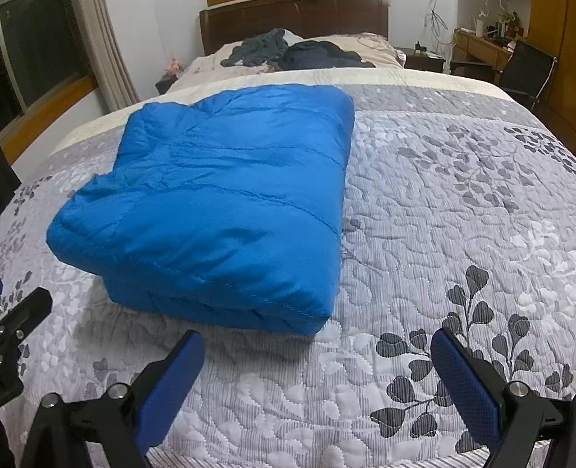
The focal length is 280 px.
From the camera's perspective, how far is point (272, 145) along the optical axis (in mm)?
224

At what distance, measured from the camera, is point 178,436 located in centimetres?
16.5

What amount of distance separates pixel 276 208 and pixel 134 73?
2.69 metres

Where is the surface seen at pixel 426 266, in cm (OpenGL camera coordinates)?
(12.4, -2.9, -23.0)

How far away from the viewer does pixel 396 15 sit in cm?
196.2

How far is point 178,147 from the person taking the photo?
0.768 feet

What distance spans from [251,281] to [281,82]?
59.2cm

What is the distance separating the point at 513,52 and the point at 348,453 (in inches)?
86.19

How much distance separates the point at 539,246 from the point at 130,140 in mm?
444

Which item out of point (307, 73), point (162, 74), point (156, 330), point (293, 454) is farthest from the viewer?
point (162, 74)

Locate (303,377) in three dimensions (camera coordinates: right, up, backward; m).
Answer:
(0.009, -0.105, -0.189)

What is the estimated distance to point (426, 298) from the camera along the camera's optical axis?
211 millimetres

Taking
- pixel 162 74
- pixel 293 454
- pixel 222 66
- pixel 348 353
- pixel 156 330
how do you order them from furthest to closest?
pixel 162 74
pixel 222 66
pixel 156 330
pixel 348 353
pixel 293 454

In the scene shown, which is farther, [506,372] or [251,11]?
[251,11]

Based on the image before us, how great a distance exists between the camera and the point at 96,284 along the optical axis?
276 mm

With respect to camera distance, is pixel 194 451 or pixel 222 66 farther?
pixel 222 66

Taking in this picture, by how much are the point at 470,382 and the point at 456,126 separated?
45.0 cm

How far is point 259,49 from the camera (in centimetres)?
194.9

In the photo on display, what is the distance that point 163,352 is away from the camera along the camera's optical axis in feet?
0.70

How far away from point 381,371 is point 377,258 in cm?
10.2

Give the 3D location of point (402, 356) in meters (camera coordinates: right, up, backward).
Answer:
(0.085, -0.092, -0.184)

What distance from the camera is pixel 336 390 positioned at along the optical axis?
0.18m

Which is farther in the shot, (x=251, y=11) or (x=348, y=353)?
(x=251, y=11)
